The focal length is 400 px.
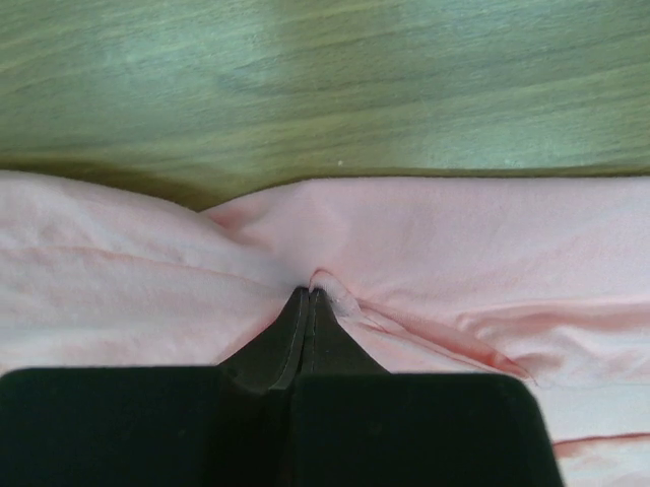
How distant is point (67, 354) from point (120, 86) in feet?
0.40

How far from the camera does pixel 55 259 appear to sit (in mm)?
147

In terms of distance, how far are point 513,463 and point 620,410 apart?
22.8 centimetres

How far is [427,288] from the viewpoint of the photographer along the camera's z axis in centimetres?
15.8

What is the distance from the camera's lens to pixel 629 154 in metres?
0.14

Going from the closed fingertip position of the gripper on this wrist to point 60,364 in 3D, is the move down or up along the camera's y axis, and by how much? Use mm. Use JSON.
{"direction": "down", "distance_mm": 34}

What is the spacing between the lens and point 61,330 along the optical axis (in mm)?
166

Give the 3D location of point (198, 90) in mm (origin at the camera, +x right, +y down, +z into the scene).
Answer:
(-41, -50, 125)

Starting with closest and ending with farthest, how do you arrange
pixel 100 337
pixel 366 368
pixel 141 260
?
1. pixel 366 368
2. pixel 141 260
3. pixel 100 337

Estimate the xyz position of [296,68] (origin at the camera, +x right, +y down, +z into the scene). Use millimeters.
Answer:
(-10, -56, 123)

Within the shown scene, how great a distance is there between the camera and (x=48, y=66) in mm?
121

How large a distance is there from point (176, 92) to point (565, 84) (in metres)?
0.12

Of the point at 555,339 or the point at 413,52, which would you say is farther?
the point at 555,339

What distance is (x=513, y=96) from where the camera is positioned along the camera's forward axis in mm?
128

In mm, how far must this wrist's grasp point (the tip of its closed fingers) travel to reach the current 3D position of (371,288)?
25

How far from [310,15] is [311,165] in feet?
0.15

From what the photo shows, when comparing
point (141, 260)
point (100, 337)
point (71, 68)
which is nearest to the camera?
point (71, 68)

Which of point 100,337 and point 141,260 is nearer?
point 141,260

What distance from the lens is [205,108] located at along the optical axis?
0.13 m

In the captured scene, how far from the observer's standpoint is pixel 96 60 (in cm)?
12.0

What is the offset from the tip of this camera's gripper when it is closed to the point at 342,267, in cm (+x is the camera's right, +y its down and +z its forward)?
(1.2, -1.1, 0.5)

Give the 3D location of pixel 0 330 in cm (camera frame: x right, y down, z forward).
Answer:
(-13.6, 3.4, 16.4)

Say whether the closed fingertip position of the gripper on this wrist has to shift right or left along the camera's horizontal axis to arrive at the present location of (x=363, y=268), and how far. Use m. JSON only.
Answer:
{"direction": "right", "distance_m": 0.020}

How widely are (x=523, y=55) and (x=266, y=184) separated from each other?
9.3cm

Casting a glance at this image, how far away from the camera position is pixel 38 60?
0.395 feet

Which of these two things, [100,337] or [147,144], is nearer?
[147,144]
